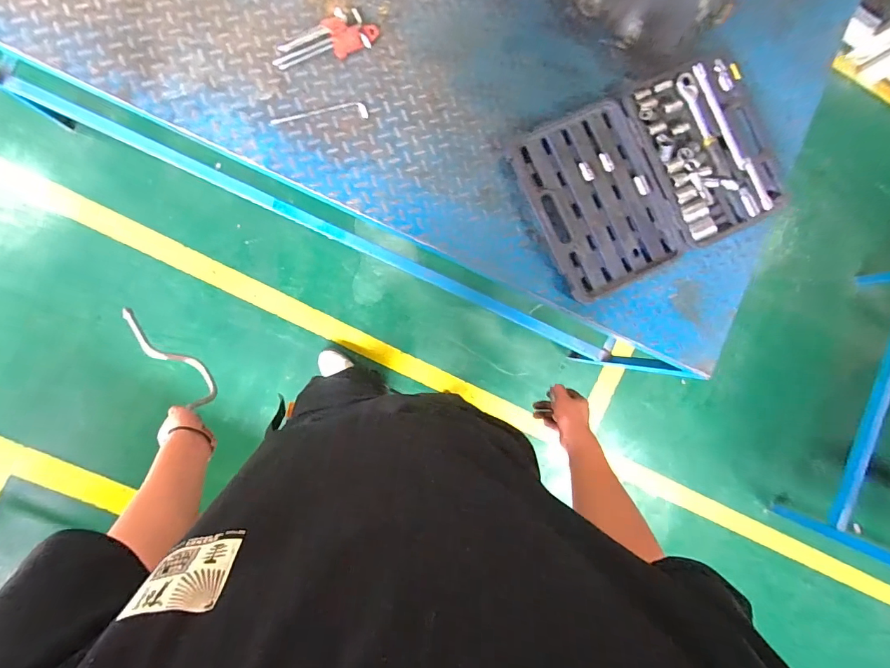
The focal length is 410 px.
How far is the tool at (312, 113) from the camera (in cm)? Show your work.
Edges: (271, 119), (369, 113)
True span across the view ≈ 20.0 cm
Span in the image = √((369 − 271)² + (119 − 113)²) = 98 px
Distance from the camera = focal length × true span ÷ span in the image = 410 × 20.0 ÷ 98 = 83.7 cm
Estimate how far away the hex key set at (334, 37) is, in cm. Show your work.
Edges: (273, 66), (376, 24)
True span across the view ≈ 22.4 cm
Span in the image = √((376 − 273)² + (66 − 24)²) = 111 px
Distance from the camera = focal length × true span ÷ span in the image = 410 × 22.4 ÷ 111 = 82.7 cm
